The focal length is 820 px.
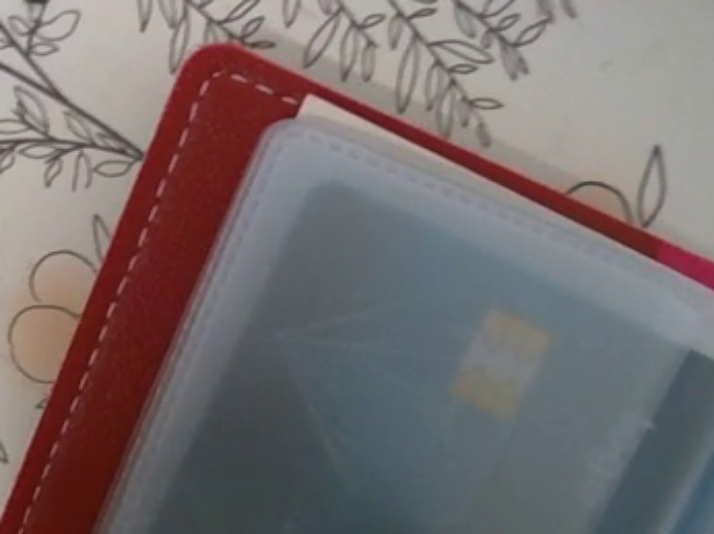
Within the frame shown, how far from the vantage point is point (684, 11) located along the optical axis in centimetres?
10.2

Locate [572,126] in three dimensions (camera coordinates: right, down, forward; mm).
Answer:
(25, -16, 101)

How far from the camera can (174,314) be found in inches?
3.68

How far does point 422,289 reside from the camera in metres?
0.091

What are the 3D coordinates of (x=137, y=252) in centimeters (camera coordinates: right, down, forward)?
(-2.6, -0.2, 9.4)

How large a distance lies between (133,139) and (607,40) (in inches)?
2.24

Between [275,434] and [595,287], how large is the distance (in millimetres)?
39

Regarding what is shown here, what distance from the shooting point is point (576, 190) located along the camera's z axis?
0.101 metres

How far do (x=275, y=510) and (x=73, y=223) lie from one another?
0.041 meters

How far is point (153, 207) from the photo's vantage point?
94 mm

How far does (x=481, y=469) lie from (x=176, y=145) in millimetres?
51

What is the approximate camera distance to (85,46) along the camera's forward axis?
0.093 metres

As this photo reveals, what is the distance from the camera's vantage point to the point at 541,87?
100 mm

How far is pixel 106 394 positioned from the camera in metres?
0.093

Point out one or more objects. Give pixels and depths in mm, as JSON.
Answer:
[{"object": "card holder", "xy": [112, 376], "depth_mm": 93}, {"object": "credit card", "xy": [465, 417], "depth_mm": 93}]
